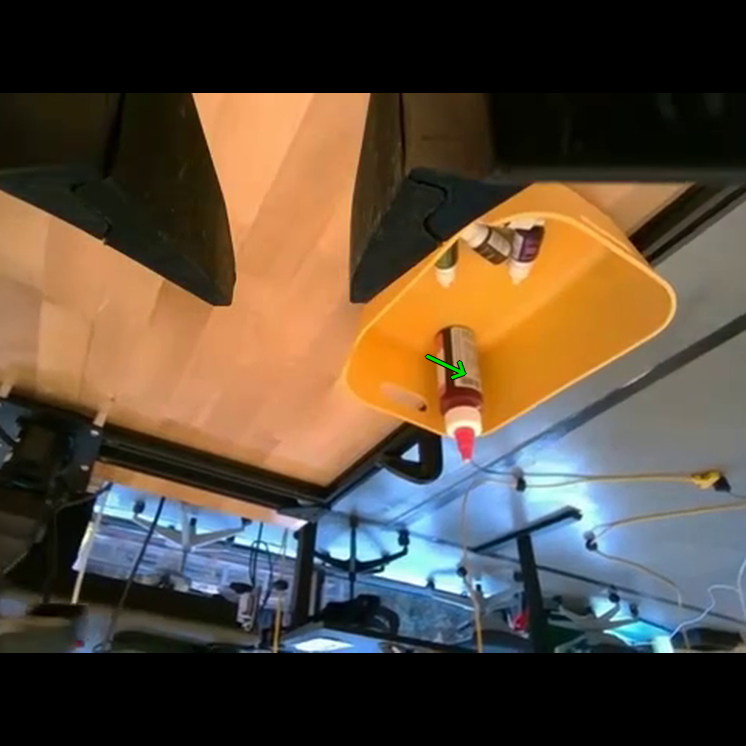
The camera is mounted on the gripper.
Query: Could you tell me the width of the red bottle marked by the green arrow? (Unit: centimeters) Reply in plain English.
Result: I'd estimate 3.4 cm.
